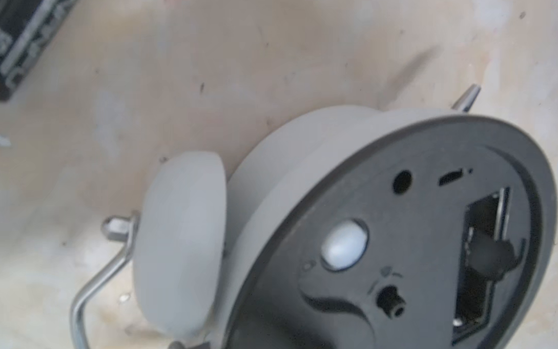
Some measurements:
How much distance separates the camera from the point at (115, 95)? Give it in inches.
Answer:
3.8 in.
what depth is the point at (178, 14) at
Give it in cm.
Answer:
9.5 cm.
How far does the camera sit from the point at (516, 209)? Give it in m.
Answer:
0.111 m.
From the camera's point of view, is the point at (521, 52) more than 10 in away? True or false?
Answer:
False.
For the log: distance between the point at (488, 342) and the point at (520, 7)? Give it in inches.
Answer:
4.8 in.
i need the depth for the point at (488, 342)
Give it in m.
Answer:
0.130 m.
